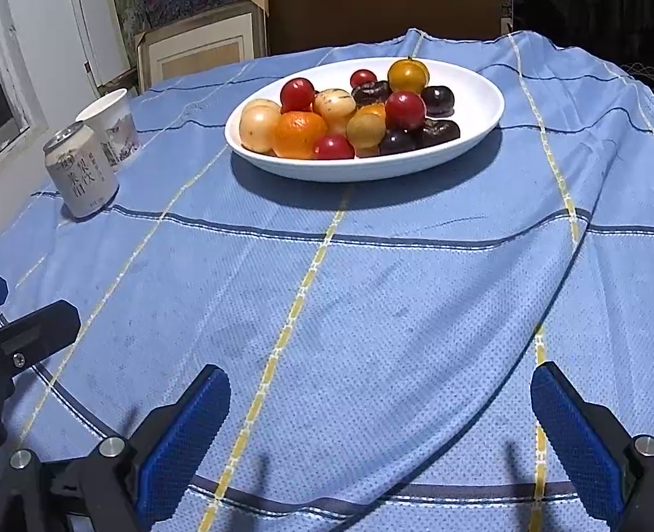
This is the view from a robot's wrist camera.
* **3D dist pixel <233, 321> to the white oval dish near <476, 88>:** 0.309m
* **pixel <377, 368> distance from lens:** 0.175m
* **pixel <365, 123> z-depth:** 0.251m
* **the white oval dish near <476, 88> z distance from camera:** 0.324m
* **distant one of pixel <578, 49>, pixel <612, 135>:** pixel <578, 49>
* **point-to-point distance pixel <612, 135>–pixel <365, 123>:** 0.215m
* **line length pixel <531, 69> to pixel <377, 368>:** 0.467m
